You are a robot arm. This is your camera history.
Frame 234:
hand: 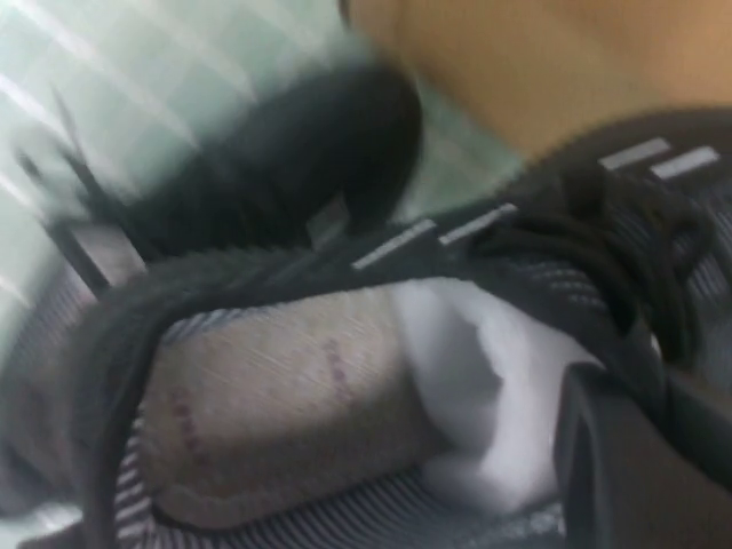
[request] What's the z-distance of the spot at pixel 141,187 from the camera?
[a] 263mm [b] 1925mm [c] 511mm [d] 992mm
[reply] c
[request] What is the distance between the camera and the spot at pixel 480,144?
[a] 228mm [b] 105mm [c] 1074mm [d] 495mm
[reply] d
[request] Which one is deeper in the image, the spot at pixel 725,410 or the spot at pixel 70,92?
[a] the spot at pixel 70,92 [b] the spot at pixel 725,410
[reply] a
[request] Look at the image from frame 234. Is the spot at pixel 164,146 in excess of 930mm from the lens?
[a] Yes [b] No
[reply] b
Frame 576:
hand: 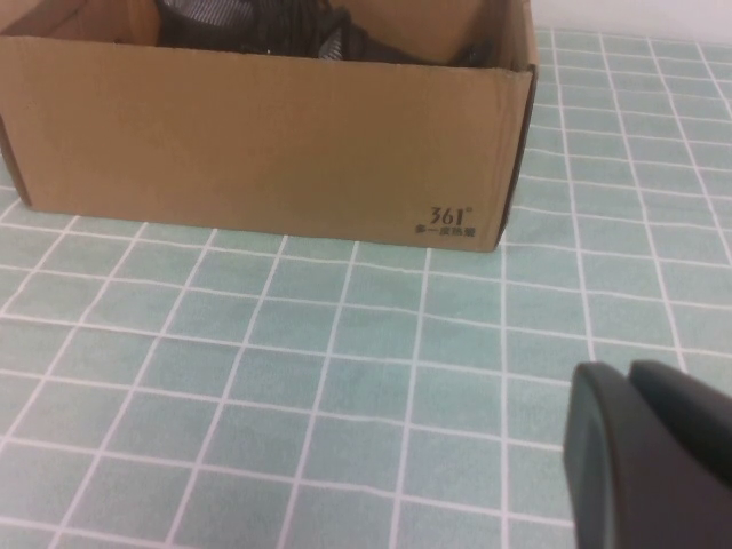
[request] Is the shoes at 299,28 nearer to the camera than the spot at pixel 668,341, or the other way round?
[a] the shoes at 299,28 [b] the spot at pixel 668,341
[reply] b
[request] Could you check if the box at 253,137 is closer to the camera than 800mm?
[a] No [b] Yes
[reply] b
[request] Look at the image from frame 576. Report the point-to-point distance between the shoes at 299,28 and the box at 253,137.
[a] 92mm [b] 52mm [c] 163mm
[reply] c
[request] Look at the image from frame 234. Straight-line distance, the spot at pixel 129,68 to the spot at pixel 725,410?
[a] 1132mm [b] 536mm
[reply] b
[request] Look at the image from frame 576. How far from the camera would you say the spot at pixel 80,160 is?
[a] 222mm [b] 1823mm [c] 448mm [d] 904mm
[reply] c
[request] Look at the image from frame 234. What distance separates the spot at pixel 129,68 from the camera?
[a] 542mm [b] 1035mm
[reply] a
